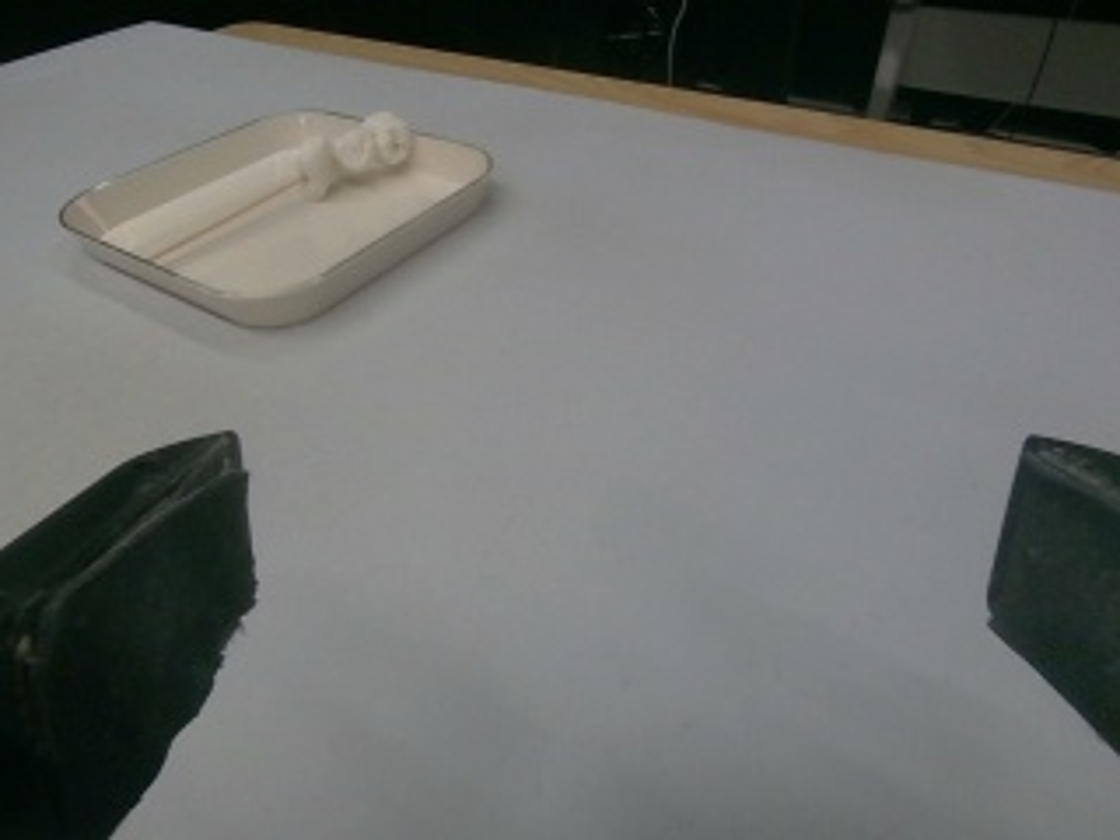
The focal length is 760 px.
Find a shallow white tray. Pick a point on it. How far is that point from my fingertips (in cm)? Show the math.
Where the fingertips would meet: at (601, 464), depth ≈ 11.2 cm
Shallow white tray: at (201, 222), depth ≈ 35.0 cm
Ahead = object depth - fingertip depth = 35.0 - 11.2 = 23.8 cm
Right of the fingertips ≈ -16.6 cm
Down from the fingertips ≈ -9.8 cm
Straight-line distance = √(ahead² + right² + down²) = √(23.8² + (-16.6)² + (-9.8)²) = 30.6 cm
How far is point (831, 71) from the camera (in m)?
1.635
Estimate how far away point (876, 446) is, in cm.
22.8
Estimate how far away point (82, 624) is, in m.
0.058
